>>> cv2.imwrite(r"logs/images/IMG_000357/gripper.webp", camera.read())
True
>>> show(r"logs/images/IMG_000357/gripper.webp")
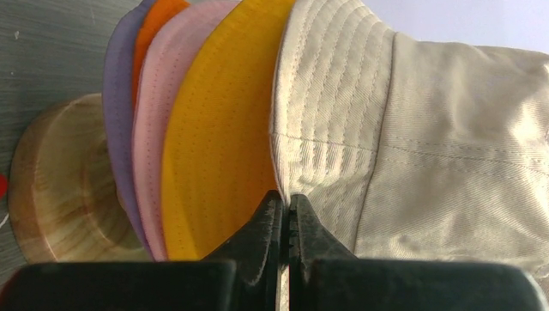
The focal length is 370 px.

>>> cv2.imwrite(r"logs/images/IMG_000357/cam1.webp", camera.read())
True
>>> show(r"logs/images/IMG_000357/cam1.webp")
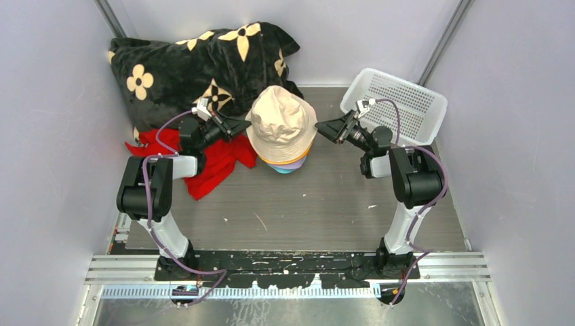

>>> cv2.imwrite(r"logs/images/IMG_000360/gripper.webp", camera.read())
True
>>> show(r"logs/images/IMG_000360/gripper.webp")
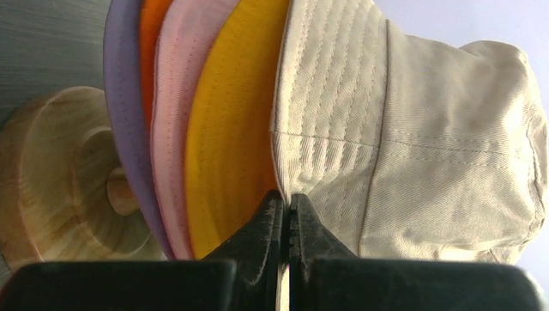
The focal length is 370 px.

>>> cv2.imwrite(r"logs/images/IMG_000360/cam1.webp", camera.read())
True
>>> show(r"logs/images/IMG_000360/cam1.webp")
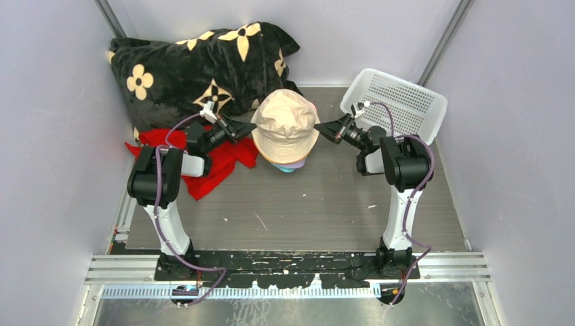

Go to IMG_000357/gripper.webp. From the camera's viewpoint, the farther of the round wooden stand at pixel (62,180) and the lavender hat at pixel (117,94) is the round wooden stand.
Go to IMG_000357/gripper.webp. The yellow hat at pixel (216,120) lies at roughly 160 millimeters from the camera.
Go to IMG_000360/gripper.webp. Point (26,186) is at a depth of 197 millimeters.
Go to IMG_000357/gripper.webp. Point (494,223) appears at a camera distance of 185 millimeters.
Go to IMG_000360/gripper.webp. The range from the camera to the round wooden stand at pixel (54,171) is 218 millimeters.
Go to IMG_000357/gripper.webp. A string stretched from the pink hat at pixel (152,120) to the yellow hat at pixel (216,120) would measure 30 millimeters.
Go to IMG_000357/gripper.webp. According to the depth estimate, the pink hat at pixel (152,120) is 166 millimeters from the camera.
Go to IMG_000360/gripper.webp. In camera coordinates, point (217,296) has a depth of 34 millimeters.
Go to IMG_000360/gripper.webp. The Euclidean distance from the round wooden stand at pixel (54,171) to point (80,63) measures 114 millimeters.
